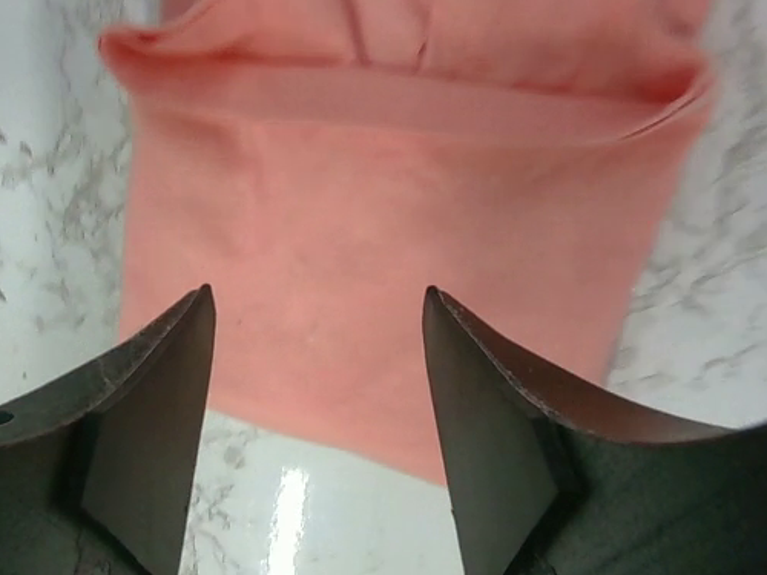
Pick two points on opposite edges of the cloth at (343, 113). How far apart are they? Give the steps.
Physical size: about 21.9 cm
Endpoints: (106, 63), (675, 183)
Size in the image = sqrt((675 - 106)^2 + (183 - 63)^2) = 582 px
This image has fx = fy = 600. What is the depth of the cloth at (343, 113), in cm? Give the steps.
Distance from the camera = focal length * physical size / size in the image = 600 * 21.9 / 582 = 22.6 cm
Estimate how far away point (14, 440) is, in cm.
6.1
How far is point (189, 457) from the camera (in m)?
0.12
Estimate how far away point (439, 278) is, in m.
0.24
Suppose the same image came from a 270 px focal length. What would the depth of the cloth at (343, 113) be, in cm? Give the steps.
Distance from the camera = focal length * physical size / size in the image = 270 * 21.9 / 582 = 10.2 cm
